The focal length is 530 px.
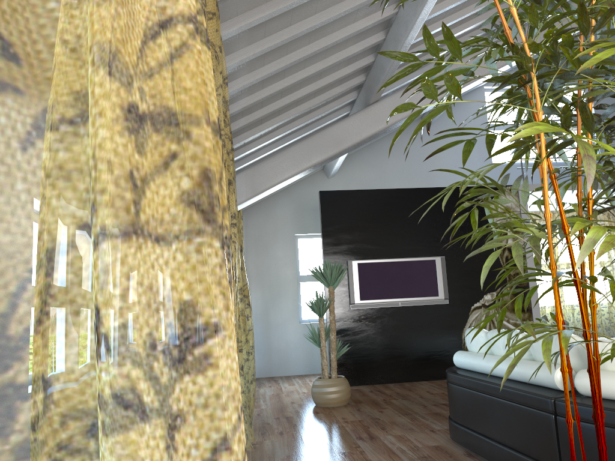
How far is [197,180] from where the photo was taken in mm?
12951

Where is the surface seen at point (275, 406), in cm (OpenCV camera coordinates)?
(-35, 189, 573)

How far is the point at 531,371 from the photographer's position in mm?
2872

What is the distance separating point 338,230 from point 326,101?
6.95ft

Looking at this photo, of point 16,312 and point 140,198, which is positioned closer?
point 16,312

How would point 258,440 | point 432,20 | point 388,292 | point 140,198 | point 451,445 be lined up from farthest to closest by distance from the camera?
point 140,198, point 388,292, point 432,20, point 258,440, point 451,445

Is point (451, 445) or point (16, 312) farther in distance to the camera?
point (16, 312)

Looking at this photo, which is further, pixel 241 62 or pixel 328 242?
pixel 328 242

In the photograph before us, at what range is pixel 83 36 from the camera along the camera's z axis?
1156 cm

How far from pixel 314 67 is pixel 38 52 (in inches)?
145

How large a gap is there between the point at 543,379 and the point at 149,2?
11608mm

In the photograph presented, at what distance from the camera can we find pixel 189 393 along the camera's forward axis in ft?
44.3

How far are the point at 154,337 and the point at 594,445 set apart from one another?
1030cm

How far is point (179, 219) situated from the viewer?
567 inches

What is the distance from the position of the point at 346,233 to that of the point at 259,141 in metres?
2.01

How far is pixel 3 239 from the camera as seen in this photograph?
626 centimetres

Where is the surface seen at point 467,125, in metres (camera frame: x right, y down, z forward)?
(2.84, -1.87, 9.45)

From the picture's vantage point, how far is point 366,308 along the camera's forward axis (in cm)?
707

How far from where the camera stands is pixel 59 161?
481 inches

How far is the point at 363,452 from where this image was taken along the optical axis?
12.1 ft

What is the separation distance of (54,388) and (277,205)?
21.5ft

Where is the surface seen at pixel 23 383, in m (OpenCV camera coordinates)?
(-3.20, 1.72, 5.99)

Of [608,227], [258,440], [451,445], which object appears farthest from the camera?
[258,440]
